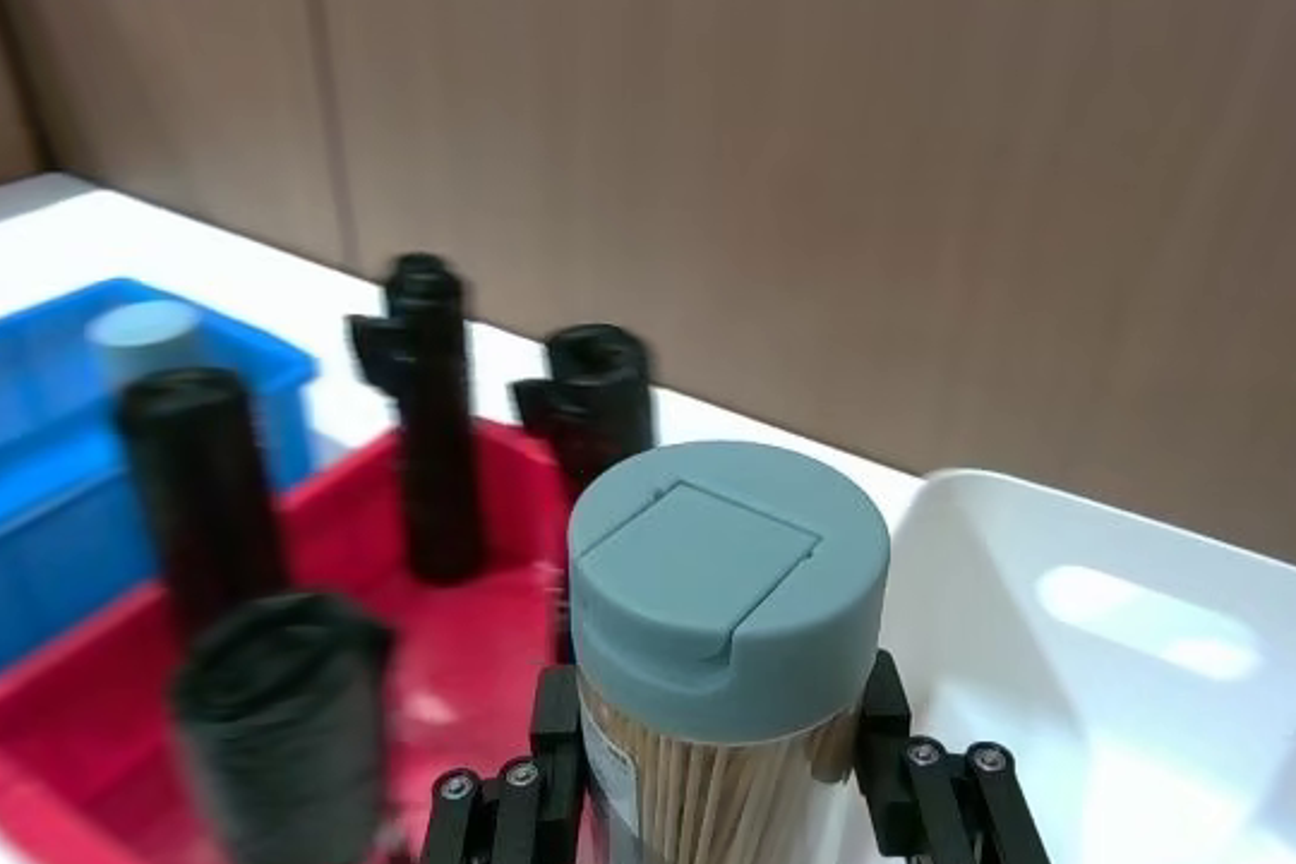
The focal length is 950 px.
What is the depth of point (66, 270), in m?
0.716
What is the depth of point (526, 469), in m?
0.451
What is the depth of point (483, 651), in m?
0.432
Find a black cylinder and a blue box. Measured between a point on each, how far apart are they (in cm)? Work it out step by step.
Black cylinder: pixel (183, 418), depth ≈ 29.5 cm
Blue box: pixel (39, 538), depth ≈ 38.9 cm
Difference across the image ≈ 12.3 cm
Depth difference = 38.9 - 29.5 = 9.4 cm
Distance = sqrt(difference across the image^2 + depth difference^2) = sqrt(12.3^2 + 9.4^2) = 15.5 cm
